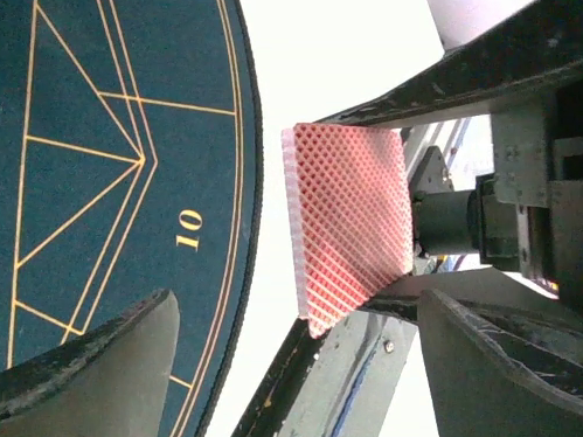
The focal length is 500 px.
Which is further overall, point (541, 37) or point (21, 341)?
point (21, 341)

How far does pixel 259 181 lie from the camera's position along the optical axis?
33.9 cm

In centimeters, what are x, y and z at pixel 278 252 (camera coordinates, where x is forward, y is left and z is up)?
(35.6, 0.9, -2.5)

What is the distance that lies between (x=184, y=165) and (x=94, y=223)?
0.066 meters

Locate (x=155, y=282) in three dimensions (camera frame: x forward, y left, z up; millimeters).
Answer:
(270, 73, -34)

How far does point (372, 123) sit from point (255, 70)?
17.9 centimetres

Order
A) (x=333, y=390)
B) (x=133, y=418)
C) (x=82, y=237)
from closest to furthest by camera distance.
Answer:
1. (x=133, y=418)
2. (x=82, y=237)
3. (x=333, y=390)

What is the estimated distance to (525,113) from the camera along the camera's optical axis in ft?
0.582

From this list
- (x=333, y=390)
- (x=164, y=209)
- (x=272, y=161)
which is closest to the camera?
(x=164, y=209)

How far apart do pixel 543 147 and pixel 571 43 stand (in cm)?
5.3

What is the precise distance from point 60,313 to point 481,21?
627mm

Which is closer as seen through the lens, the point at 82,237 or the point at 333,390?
the point at 82,237

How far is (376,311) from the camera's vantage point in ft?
0.625

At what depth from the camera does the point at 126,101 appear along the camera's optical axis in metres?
0.266

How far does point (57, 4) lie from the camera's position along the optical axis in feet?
0.790

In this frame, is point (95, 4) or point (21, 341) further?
point (95, 4)

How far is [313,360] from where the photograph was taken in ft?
1.232

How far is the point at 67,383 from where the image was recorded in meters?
0.080

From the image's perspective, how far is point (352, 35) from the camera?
45.8 centimetres

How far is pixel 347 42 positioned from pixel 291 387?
29.7 cm

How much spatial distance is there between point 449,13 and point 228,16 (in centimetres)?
44.2

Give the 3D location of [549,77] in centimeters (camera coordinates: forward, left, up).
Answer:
(13.1, -6.7, 3.7)

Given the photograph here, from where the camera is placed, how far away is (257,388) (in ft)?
1.093
